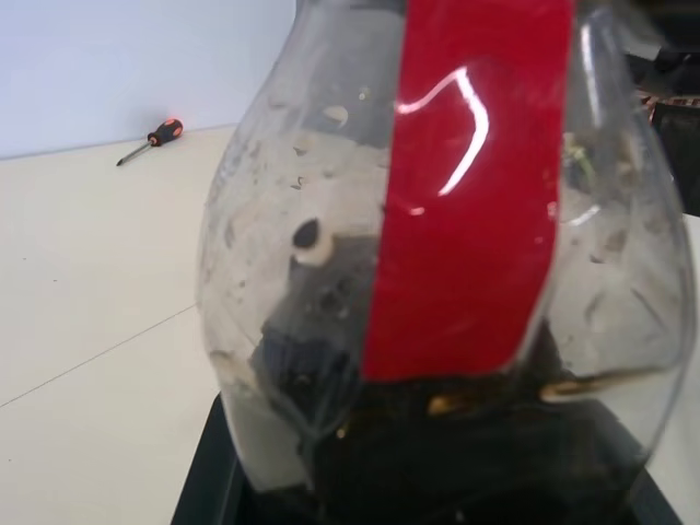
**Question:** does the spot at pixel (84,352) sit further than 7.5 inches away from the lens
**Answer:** Yes.

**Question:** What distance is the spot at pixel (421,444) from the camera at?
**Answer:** About 2 inches.

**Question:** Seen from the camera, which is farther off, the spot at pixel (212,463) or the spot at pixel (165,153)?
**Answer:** The spot at pixel (165,153).

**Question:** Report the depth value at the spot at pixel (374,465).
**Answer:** About 2 inches.

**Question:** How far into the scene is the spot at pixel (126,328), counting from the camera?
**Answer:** About 11 inches.

